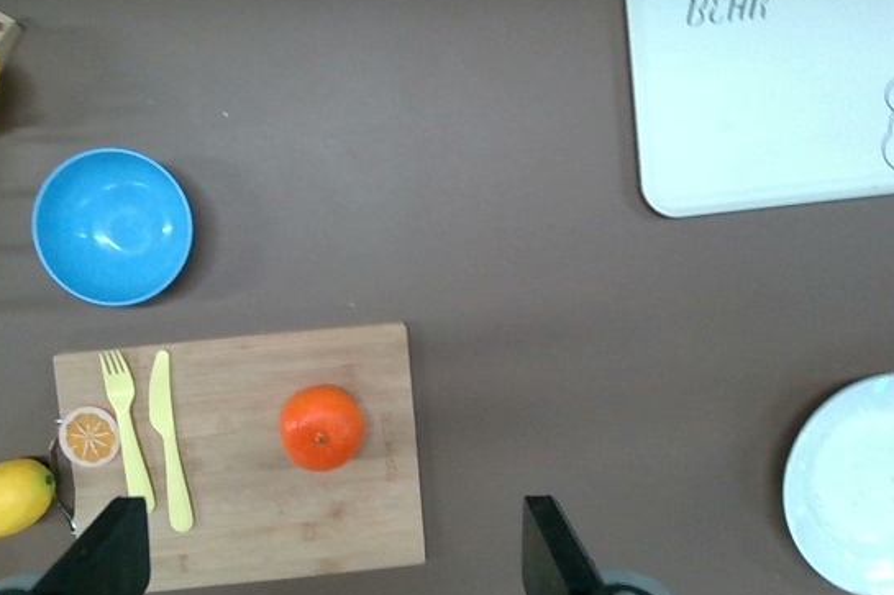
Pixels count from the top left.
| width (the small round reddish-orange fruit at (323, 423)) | 7.4cm |
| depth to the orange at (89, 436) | 59.0cm |
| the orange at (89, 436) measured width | 5.5cm |
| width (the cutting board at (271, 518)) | 25.2cm |
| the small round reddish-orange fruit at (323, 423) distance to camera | 54.4cm |
